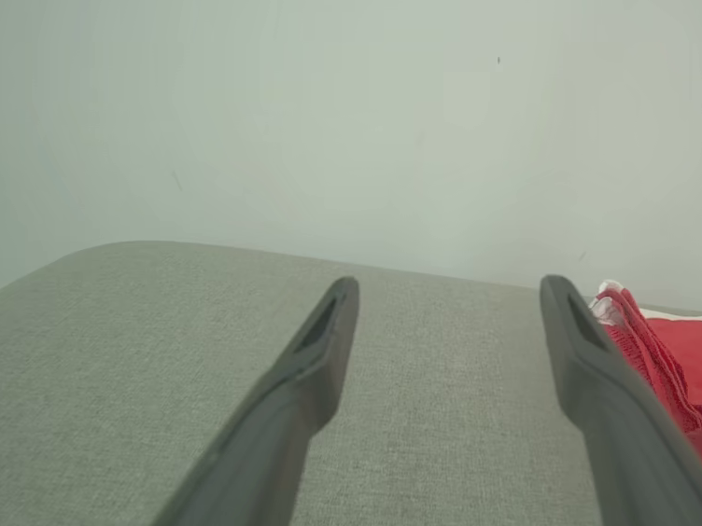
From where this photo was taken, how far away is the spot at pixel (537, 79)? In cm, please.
Around 55.8 centimeters

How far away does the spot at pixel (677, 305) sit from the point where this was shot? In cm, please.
Around 63.2 centimeters

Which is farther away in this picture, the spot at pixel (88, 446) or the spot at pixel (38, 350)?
The spot at pixel (38, 350)

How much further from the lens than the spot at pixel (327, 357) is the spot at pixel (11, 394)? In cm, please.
Around 22.0 centimeters

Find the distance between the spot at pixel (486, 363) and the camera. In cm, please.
Around 33.6 centimeters

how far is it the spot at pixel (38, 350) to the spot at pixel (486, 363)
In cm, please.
Around 31.9 centimeters

